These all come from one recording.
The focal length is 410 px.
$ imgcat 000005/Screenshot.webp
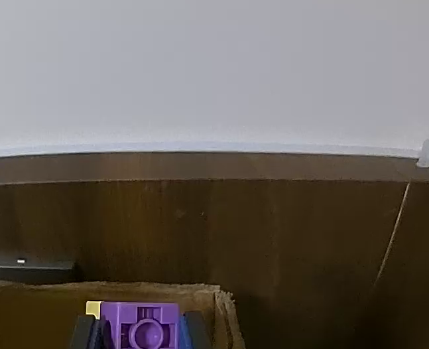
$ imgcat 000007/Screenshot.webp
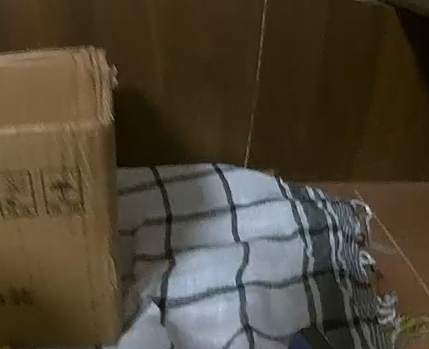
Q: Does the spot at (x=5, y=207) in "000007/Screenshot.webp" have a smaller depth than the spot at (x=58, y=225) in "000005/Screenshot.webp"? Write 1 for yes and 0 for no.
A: 1
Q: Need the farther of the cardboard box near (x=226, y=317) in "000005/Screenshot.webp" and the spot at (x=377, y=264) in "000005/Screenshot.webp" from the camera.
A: spot at (x=377, y=264) in "000005/Screenshot.webp"
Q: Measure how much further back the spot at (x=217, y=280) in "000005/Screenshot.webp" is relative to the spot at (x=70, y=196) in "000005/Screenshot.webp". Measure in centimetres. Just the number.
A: 4.5
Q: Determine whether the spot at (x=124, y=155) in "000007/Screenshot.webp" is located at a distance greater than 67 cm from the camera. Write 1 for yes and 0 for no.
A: 0
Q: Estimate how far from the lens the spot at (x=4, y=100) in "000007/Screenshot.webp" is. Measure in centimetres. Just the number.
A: 27.9
